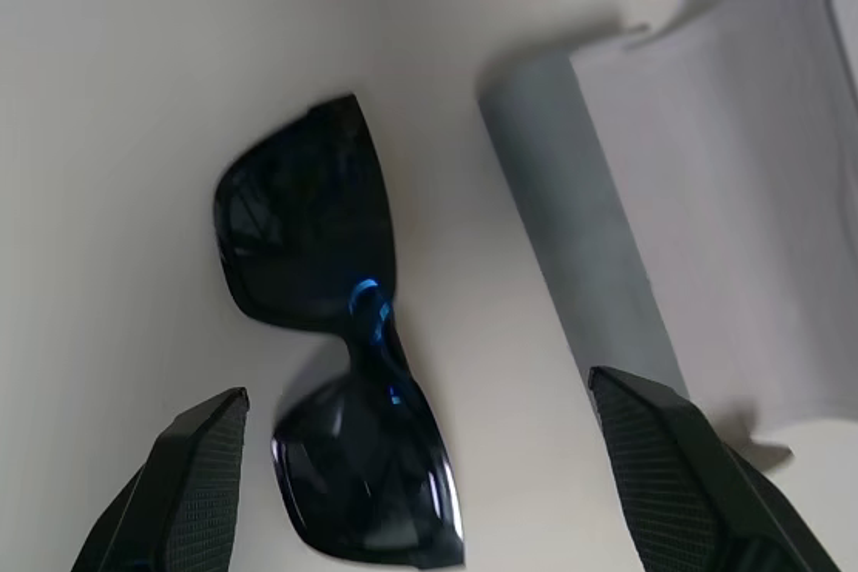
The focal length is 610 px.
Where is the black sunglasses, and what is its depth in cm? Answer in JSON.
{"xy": [351, 341], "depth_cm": 17.7}
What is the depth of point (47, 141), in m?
0.18
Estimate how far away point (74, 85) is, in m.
0.18
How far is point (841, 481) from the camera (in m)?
0.24
